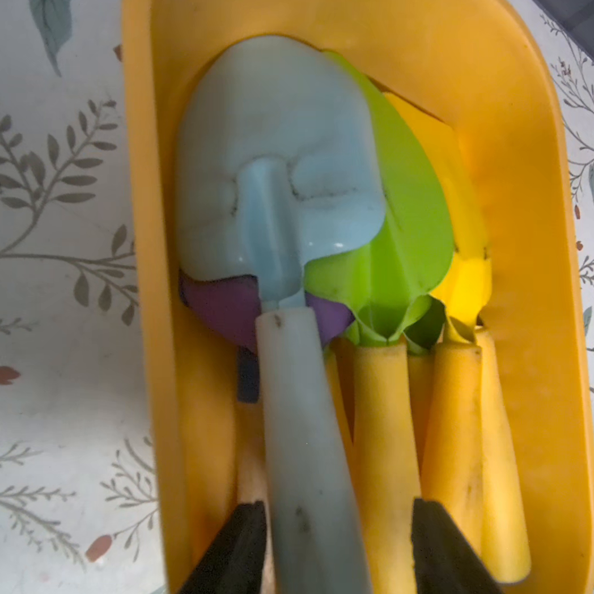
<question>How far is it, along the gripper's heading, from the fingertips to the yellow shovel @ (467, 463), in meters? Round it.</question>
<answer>0.04</answer>
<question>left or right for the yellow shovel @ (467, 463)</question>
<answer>right</answer>
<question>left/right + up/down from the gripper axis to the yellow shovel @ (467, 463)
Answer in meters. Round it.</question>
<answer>0.05 to the right, 0.02 down</answer>
